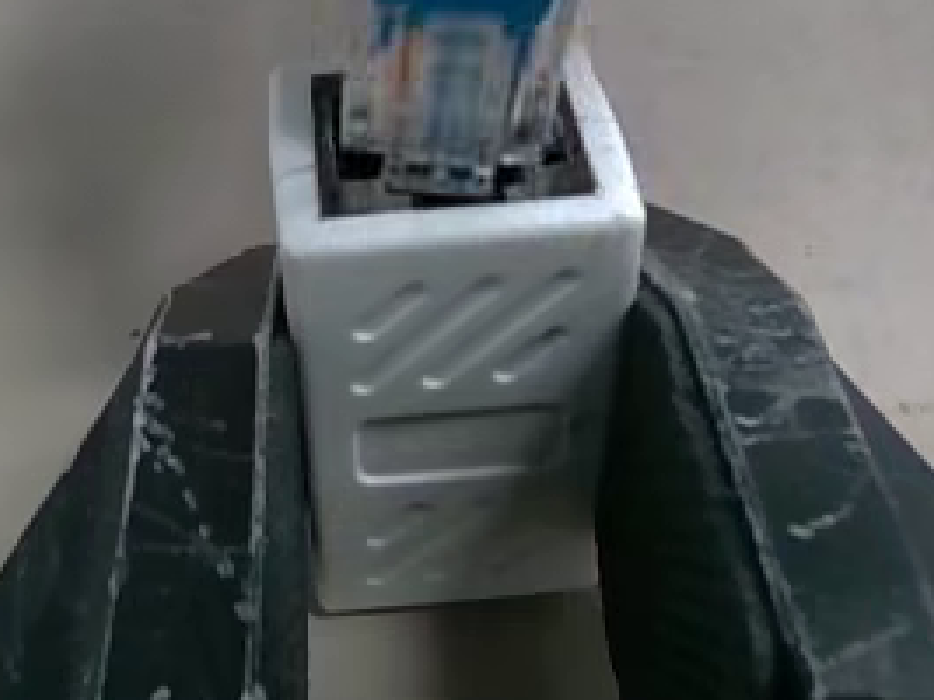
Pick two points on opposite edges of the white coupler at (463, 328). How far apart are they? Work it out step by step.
True size ≈ 1.9 cm
Opposite edges: (299, 344), (623, 313)
Size in pixels = √((623 - 299)² + (344 - 313)²) = 325 px
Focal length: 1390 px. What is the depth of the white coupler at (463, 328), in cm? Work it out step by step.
Distance from the camera = focal length · true size / size in pixels = 1390 · 1.9 / 325 = 8.1 cm
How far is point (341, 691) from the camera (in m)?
0.088
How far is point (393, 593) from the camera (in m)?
0.091
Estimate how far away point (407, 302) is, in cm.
7.8
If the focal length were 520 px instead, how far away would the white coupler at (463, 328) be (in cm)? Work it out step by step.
Distance from the camera = focal length · true size / size in pixels = 520 · 1.9 / 325 = 3.0 cm
